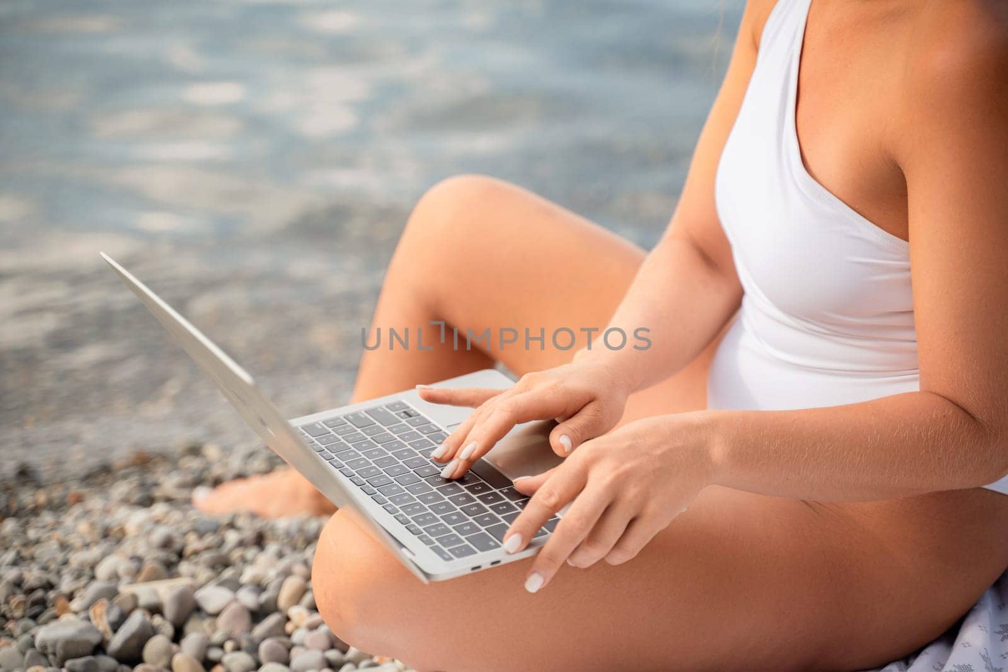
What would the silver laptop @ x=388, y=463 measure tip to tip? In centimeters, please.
close to 34.2 centimeters
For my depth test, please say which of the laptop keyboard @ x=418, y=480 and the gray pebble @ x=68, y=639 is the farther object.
The more distant is the gray pebble.
